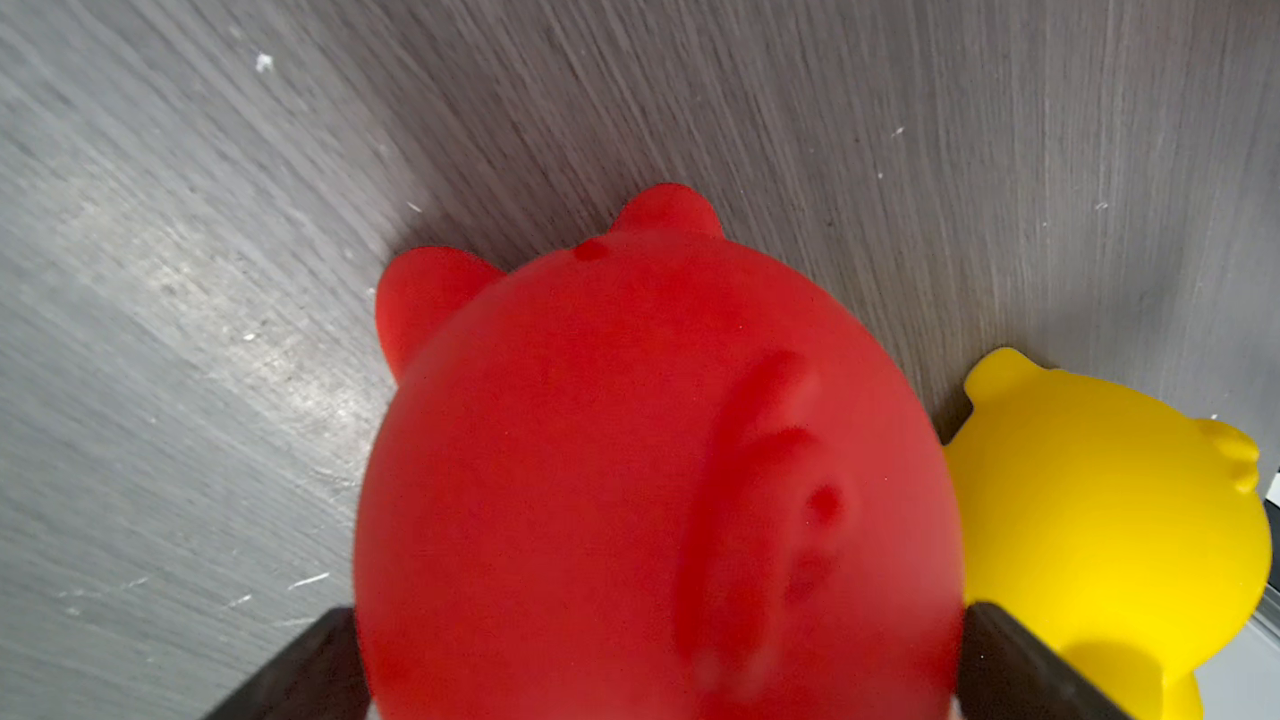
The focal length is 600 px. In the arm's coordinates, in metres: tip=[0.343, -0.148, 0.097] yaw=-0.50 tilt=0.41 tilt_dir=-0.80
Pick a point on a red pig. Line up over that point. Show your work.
Red pig: at (661, 539)
Where the gripper would land: (528, 335)
Error right in the image: about -0.001 m
Error up in the image: about 0.034 m, ignoring height (the point only appears below the landing spot because of the viewpoint)
Image right, in the arm's axes = (cos(yaw), sin(yaw)) = (cos(-0.50), sin(-0.50)) = (0.878, -0.479)
Image up, in the arm's axes = (-sin(yaw), cos(yaw)) = (0.479, 0.878)
Move = error right * image right + error up * image up = -0.001 * (0.878, -0.479) + 0.034 * (0.479, 0.878) = (0.015, 0.030) m
Goal = tip + move = (0.343, -0.148) + (0.015, 0.030) = (0.358, -0.118) m
Distance to move = sqrt(0.015^2 + 0.030^2) = 0.034 m
Lined up to begin with (within 0.02 m)? 0.034 >= 0.02, so no
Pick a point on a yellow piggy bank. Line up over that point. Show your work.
Yellow piggy bank: at (1114, 517)
Where the gripper would land: (528, 335)
Error right in the image: about 0.166 m
Error up in the image: about -0.068 m
Image right, in the arm's axes = (cos(yaw), sin(yaw)) = (cos(-0.50), sin(-0.50)) = (0.878, -0.479)
Image up, in the arm's axes = (-sin(yaw), cos(yaw)) = (0.479, 0.878)
Move = error right * image right + error up * image up = 0.166 * (0.878, -0.479) + (-0.068) * (0.479, 0.878) = (0.113, -0.139) m
Goal = tip + move = (0.343, -0.148) + (0.113, -0.139) = (0.456, -0.287) m
Distance to move = sqrt(0.113^2 + (-0.139)^2) = 0.179 m
Lined up to begin with (within 0.02 m)? 0.179 >= 0.02, so no
